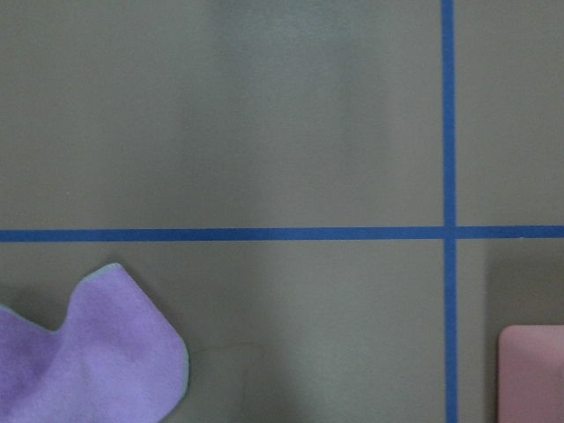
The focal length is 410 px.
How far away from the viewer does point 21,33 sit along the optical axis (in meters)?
0.34

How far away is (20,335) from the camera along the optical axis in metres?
0.32

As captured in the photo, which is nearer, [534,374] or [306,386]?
[534,374]

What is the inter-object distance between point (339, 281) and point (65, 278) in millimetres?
228

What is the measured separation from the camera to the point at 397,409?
33.2 cm

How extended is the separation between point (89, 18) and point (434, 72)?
0.28 meters

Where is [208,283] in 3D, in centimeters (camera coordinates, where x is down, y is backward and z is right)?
(6.0, -33.6, -6.2)

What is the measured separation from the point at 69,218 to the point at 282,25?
0.778 ft

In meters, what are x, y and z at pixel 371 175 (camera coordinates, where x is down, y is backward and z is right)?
(-0.028, -0.330, 0.072)

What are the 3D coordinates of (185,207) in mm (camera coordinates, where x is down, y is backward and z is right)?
(-2, -335, -80)

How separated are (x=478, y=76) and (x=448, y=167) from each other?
3.04 inches

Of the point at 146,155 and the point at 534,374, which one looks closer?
the point at 534,374

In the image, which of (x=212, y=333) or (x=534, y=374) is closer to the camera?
(x=534, y=374)

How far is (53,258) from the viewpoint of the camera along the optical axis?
1.114 ft

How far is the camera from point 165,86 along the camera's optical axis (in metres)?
0.33

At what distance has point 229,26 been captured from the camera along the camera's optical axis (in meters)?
0.33

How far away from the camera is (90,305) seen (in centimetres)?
32.1

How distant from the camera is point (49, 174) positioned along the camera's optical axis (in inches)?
13.32

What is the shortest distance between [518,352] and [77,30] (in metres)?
0.42

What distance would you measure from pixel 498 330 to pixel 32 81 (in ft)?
1.42

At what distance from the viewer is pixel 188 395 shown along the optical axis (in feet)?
1.11
